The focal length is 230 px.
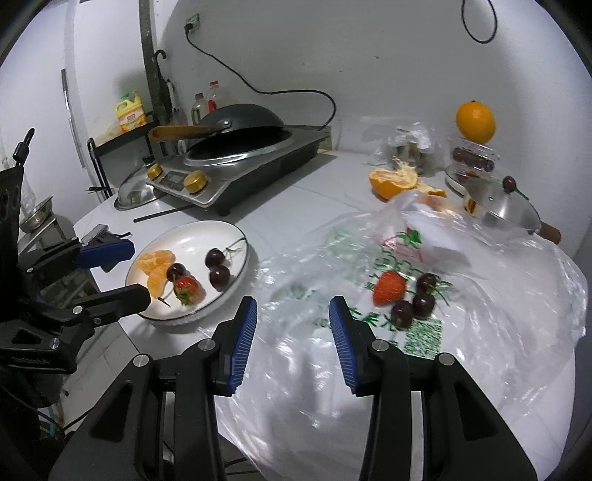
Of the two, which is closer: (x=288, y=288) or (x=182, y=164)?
(x=288, y=288)

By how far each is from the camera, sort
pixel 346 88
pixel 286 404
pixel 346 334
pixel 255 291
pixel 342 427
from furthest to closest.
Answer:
pixel 346 88 → pixel 255 291 → pixel 286 404 → pixel 342 427 → pixel 346 334

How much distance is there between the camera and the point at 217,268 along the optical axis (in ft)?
0.84

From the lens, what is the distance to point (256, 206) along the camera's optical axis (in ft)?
1.40

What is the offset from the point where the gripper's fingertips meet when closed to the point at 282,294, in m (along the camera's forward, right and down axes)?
(0.126, -0.012, 0.023)

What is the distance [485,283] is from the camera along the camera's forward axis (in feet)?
0.58

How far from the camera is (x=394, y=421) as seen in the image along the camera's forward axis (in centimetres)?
4.1

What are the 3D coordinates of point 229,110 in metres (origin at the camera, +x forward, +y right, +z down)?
(0.511, -0.167, -0.349)

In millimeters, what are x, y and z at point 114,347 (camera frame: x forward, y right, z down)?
(203, -230, 136)

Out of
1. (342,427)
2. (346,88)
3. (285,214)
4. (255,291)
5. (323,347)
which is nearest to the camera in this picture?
(342,427)

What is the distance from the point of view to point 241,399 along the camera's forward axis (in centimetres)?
16.5

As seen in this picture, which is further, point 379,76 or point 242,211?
point 379,76

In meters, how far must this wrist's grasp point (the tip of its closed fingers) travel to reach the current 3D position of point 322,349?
0.10

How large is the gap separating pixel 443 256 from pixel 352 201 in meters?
0.23

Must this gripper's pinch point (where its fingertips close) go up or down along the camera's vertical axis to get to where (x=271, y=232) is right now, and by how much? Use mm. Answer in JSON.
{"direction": "up", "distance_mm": 52}

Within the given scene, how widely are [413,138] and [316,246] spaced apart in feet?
1.22

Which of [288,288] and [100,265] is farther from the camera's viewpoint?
[288,288]

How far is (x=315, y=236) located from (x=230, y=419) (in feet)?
0.69

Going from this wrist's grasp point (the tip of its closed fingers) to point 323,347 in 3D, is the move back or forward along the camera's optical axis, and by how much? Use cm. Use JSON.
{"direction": "forward", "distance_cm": 7.5}

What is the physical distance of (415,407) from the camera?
5.47 inches

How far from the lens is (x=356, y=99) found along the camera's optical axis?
1.754 ft

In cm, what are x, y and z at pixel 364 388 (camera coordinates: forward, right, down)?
(6.3, 2.4, 5.0)

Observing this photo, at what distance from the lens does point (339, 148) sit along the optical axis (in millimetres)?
660

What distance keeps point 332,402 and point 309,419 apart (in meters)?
0.03

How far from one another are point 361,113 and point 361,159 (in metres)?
0.14

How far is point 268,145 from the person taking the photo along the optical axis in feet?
1.44

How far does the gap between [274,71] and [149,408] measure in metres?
0.82
